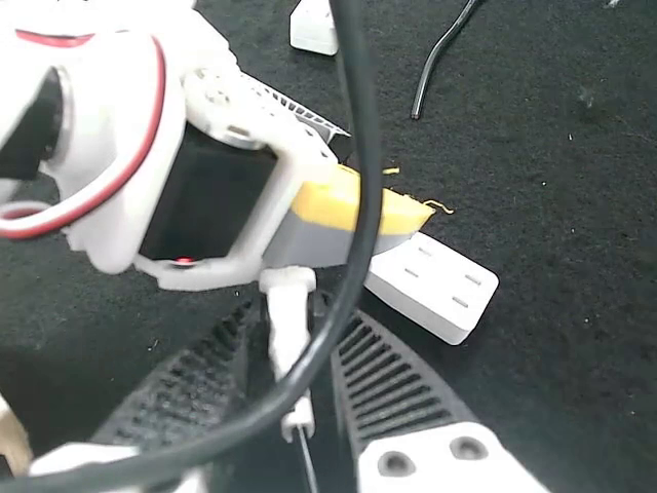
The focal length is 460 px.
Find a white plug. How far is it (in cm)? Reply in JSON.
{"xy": [425, 279], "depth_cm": 17.9}
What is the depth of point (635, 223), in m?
0.22
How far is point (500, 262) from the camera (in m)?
0.21
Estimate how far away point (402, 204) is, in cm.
14.3
